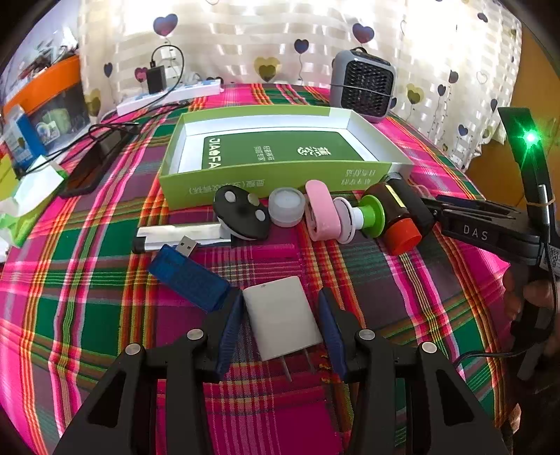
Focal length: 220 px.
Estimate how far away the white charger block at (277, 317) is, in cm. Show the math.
True size ≈ 3.1 cm
Edges: (251, 326), (310, 308)
Size in the image = sqrt((310 - 251)^2 + (326 - 308)^2) = 62 px
Distance = focal length * true size / size in the image = 220 * 3.1 / 62 = 11.0 cm
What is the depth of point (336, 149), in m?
0.24
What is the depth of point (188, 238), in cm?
13.6
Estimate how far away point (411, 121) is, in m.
0.58
